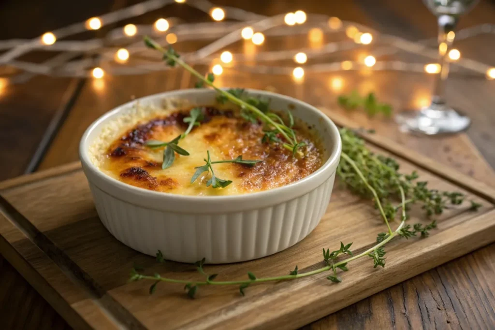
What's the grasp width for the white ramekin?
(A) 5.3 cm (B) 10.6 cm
B
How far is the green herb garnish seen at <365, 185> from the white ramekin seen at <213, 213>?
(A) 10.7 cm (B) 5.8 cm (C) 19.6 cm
A
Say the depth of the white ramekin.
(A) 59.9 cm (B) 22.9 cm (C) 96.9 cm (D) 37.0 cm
D
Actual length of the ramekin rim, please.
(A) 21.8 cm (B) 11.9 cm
B
